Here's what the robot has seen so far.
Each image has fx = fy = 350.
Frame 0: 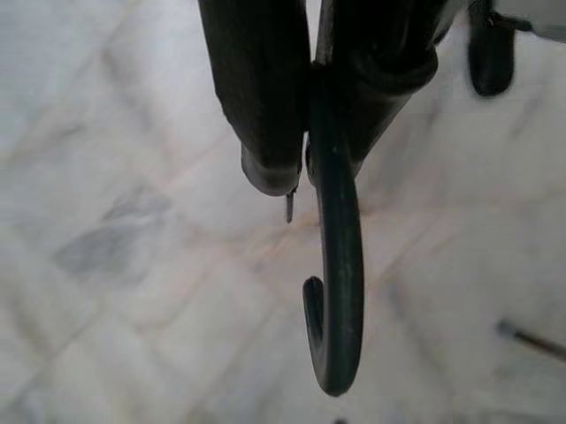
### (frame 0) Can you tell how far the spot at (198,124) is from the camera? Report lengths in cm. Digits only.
64.0

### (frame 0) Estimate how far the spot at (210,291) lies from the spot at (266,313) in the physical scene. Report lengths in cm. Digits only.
11.7

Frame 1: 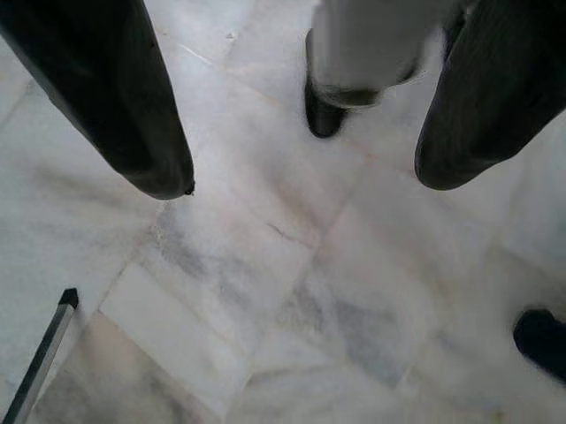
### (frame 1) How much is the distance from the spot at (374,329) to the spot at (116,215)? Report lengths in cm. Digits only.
52.4

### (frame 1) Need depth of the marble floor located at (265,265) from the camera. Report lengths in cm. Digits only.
64.9

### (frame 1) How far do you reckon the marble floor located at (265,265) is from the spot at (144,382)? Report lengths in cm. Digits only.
31.9

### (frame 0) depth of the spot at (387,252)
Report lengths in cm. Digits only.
66.1

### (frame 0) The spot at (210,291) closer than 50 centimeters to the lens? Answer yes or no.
No.

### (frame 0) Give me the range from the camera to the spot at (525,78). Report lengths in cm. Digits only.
60.7

